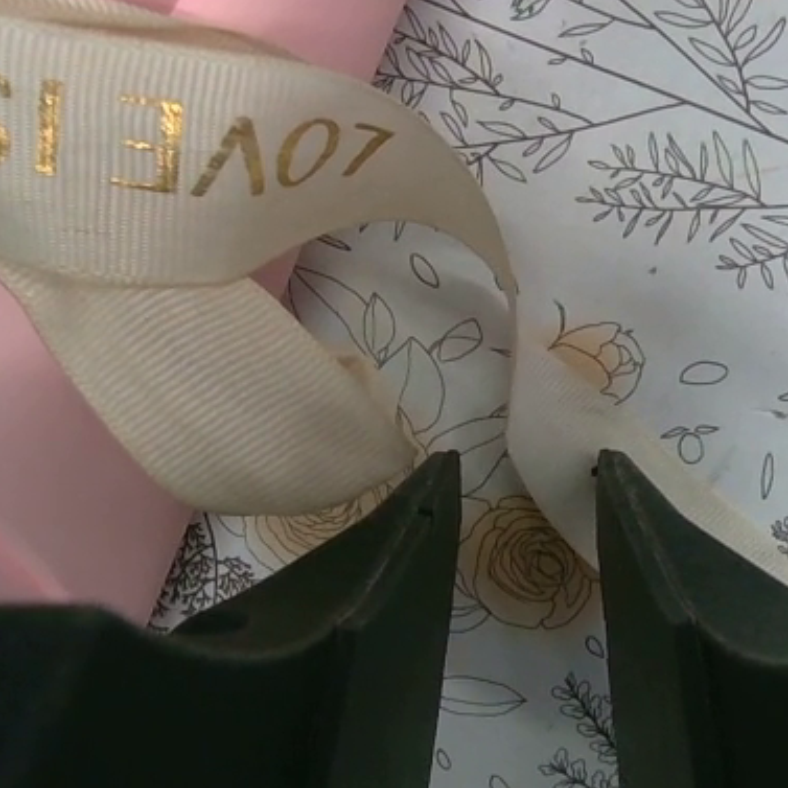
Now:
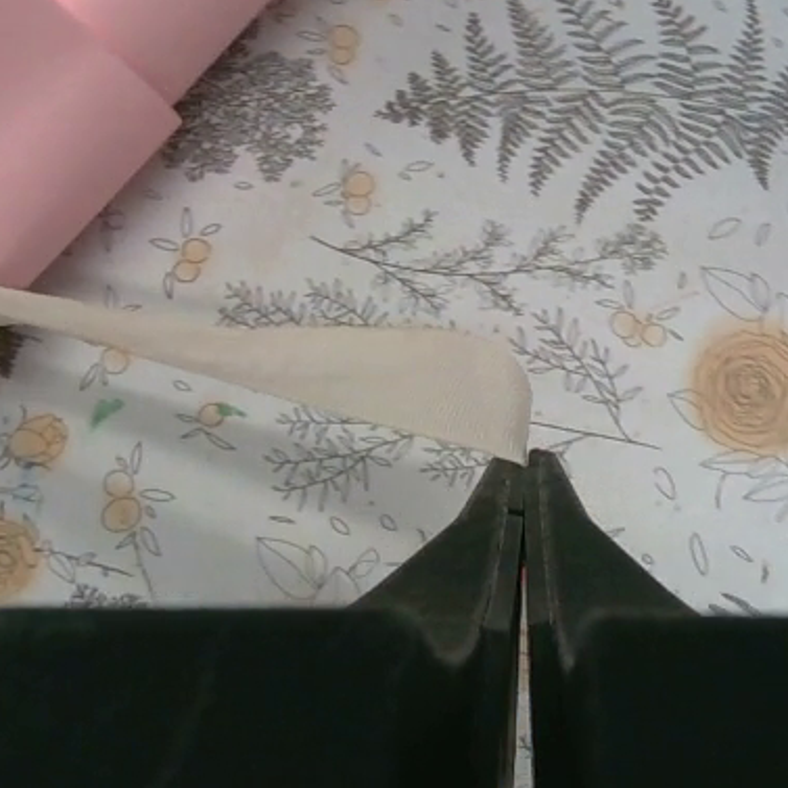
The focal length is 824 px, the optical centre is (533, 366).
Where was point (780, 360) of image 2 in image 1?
out of view
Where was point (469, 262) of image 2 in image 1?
out of view
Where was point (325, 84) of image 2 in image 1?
out of view
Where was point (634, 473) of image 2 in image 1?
out of view
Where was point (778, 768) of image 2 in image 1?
on the gripper
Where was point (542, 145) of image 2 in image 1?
out of view
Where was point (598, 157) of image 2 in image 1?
out of view
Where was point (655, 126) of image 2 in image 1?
out of view
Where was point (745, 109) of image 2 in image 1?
out of view
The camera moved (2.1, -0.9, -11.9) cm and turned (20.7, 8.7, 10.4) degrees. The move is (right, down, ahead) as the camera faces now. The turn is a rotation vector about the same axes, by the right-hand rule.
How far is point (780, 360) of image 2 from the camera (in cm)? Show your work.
Same point in image 1: out of view, so can't triangulate
Depth ≈ 27.4 cm
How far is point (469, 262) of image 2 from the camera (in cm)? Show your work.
Same point in image 1: out of view, so can't triangulate
Depth ≈ 28.3 cm
